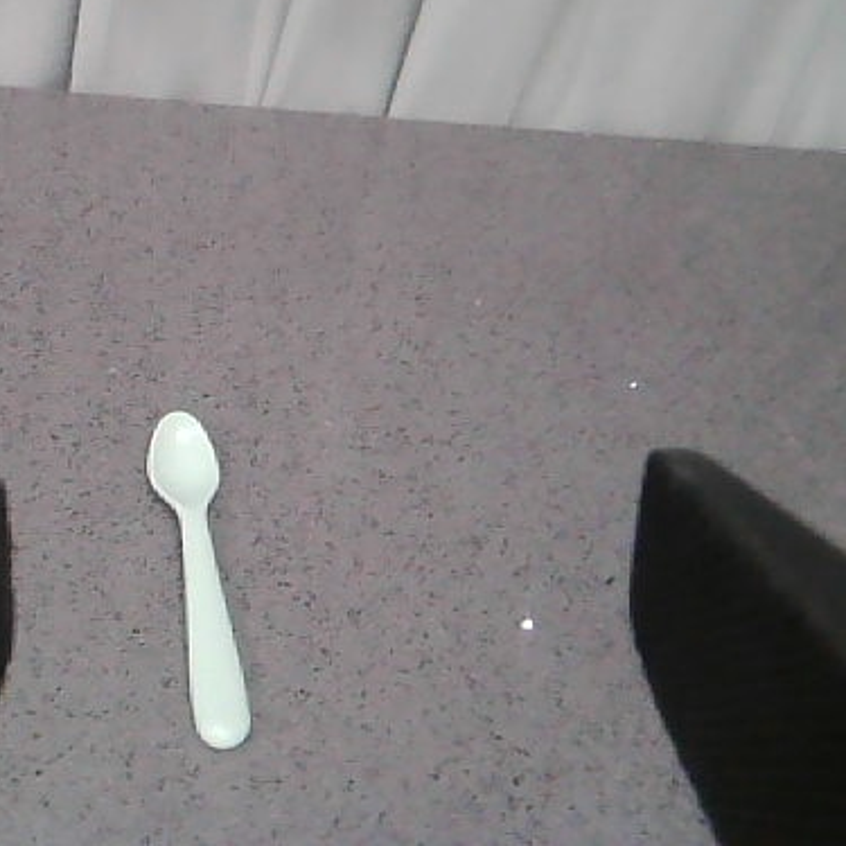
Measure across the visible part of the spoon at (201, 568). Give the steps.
Physical size ≈ 15.3 cm
Endpoints: (172, 414), (235, 744)
Size in the image = √((235 - 172)² + (744 - 414)²) = 336 px
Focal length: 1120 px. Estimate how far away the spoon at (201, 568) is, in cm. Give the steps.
Depth = focal length · physical size / size in the image = 1120 · 15.3 / 336 = 51.0 cm
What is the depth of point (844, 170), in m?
0.89
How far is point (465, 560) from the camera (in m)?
0.53
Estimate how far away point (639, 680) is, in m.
0.50
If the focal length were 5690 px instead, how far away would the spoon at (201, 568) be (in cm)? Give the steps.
Depth = focal length · physical size / size in the image = 5690 · 15.3 / 336 = 259.1 cm
